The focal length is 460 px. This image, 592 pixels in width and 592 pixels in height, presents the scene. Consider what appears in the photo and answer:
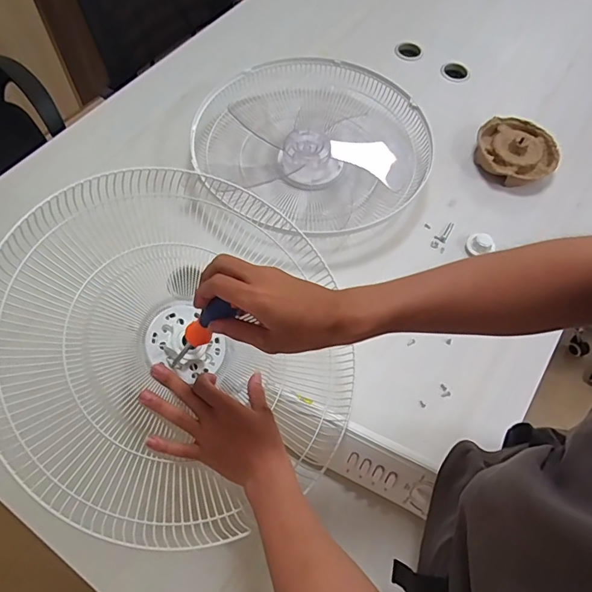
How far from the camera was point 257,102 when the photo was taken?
95.3cm

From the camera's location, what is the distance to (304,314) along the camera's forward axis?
41.2cm

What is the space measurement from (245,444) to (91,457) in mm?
159

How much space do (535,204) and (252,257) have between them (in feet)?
1.830

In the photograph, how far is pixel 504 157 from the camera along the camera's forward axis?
0.902 meters

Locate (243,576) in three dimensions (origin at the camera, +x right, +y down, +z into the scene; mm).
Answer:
(-73, 387, 639)

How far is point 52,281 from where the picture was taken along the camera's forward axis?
52.0 cm

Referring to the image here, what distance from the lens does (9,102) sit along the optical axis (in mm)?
1273

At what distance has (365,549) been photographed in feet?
1.986

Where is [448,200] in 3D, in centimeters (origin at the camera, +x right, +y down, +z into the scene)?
(29.4, -18.4, 89.5)

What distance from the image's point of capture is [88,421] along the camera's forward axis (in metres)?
0.498

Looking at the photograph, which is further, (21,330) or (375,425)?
(375,425)

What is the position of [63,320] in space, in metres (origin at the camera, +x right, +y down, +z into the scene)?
(-0.260, 0.027, 0.519)

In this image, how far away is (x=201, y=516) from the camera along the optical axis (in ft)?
1.657

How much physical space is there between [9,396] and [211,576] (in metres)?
0.370

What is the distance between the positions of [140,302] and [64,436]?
0.567ft

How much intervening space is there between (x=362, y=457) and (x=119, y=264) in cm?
39.7

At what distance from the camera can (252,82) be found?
943 millimetres

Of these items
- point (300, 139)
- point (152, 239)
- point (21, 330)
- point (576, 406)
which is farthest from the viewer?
point (576, 406)

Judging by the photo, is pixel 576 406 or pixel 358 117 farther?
pixel 576 406

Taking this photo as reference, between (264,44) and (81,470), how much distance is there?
1204 mm

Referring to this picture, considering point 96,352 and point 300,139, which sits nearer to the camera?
point 96,352

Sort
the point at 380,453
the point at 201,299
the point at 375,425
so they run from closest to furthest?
the point at 201,299, the point at 380,453, the point at 375,425
